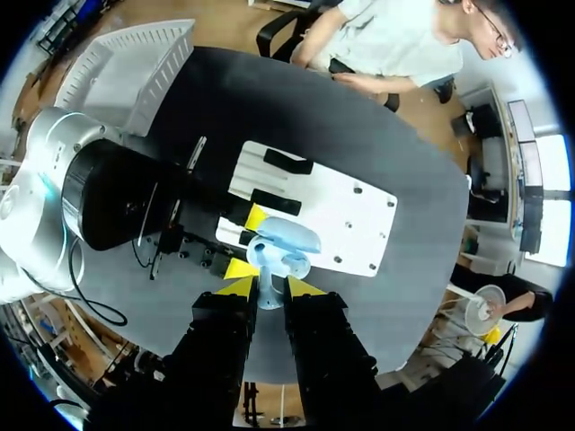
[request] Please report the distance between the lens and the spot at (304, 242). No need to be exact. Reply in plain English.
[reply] The spot at (304, 242) appears at a camera distance of 5 in.
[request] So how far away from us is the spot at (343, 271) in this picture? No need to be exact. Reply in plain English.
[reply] The camera is separated from the spot at (343, 271) by 12 in.
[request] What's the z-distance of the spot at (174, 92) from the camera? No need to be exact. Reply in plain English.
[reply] The scene depth at the spot at (174, 92) is 10 in.
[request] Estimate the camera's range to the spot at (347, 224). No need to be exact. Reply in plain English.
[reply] The estimated depth of the spot at (347, 224) from the camera is 12 in.
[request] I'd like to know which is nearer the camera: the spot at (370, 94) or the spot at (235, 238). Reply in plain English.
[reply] Comparing the spot at (370, 94) with the spot at (235, 238), the nearer to the camera is the spot at (235, 238).
